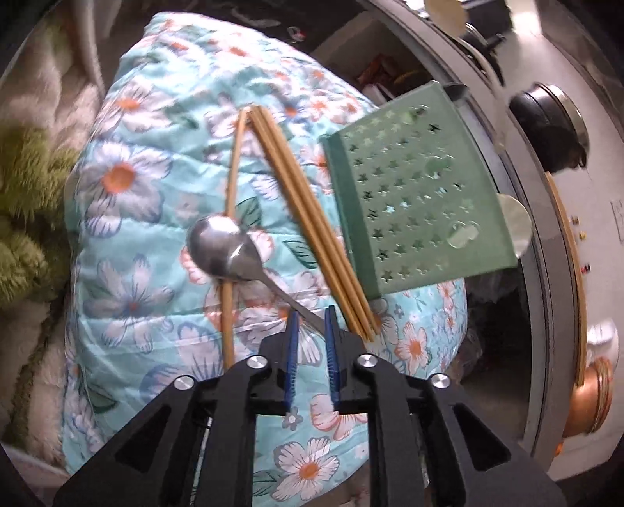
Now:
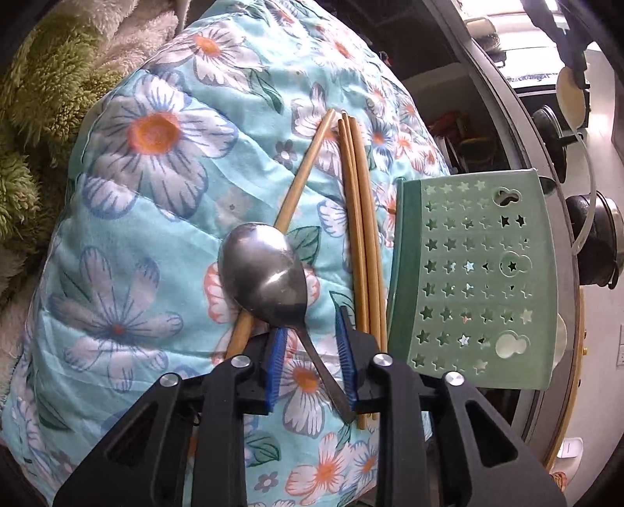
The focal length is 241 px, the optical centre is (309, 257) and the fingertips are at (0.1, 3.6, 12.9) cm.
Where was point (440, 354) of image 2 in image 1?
[403, 263]
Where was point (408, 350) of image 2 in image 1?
[374, 270]
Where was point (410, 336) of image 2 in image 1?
[372, 259]
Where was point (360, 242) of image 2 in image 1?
[295, 197]
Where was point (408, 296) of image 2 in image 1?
[358, 227]
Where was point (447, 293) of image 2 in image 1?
[389, 211]
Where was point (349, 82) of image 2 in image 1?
[250, 78]
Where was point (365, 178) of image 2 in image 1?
[284, 148]
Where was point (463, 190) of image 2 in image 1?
[375, 124]
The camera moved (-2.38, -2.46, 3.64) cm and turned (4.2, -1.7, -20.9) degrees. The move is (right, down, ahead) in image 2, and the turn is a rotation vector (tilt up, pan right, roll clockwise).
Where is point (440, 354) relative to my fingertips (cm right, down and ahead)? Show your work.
Match in image 1: (403, 263)
Lens distortion: too large to triangulate
Depth ≈ 14.8 cm
Right of the camera ≈ 9.7 cm
Down from the camera ≈ 7.1 cm
Offset = (right, down, depth) - fingertips = (9.7, 7.1, 14.8) - (0.1, 3.6, 12.9) = (9.6, 3.5, 1.9) cm
Between the fingers? no
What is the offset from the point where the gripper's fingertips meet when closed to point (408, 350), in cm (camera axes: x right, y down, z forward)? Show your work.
Match in image 1: (374, 270)
Lens distortion: too large to triangulate
Depth ≈ 16.5 cm
Right of the camera ≈ 7.7 cm
Down from the camera ≈ 7.1 cm
Offset = (right, down, depth) - fingertips = (7.7, 7.1, 16.5) - (0.1, 3.6, 12.9) = (7.6, 3.5, 3.6) cm
Between the fingers? no
